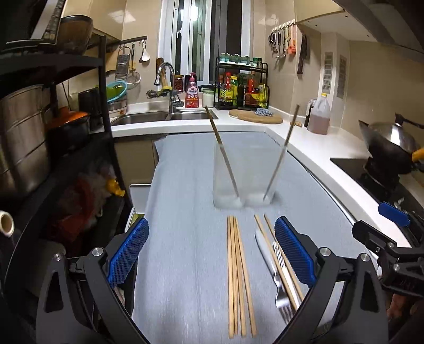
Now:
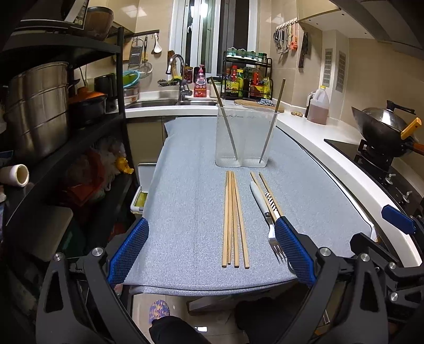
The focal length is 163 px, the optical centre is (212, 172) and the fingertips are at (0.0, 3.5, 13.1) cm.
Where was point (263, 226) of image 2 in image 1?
[271, 288]
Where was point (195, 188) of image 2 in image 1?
[193, 245]
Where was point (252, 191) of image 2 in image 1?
[257, 243]
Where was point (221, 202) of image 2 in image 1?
[223, 263]
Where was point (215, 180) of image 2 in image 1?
[215, 230]
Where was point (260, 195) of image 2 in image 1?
[267, 247]
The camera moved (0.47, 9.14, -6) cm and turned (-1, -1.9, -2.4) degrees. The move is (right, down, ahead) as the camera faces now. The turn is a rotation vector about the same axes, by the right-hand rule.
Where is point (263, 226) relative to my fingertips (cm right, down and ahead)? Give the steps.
Same point in image 1: (271, 288)
Lens distortion: too large to triangulate
Depth ≈ 26.1 cm
Right of the camera ≈ 8.8 cm
Down from the camera ≈ 9.4 cm
From the fingertips = (right, down, depth) − fingertips = (8.8, 9.4, 26.1) − (0.0, 3.5, 13.1) = (8.8, 5.9, 13.0) cm
Would the fingertips close on that exact spot? no
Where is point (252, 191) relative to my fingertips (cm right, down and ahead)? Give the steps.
Same point in image 1: (257, 243)
Lens distortion: too large to triangulate
Depth ≈ 33.6 cm
Right of the camera ≈ 8.3 cm
Down from the camera ≈ 4.1 cm
From the fingertips = (right, down, depth) − fingertips = (8.3, 4.1, 33.6) − (0.0, 3.5, 13.1) = (8.3, 0.6, 20.5) cm
Would the fingertips close on that exact spot? no
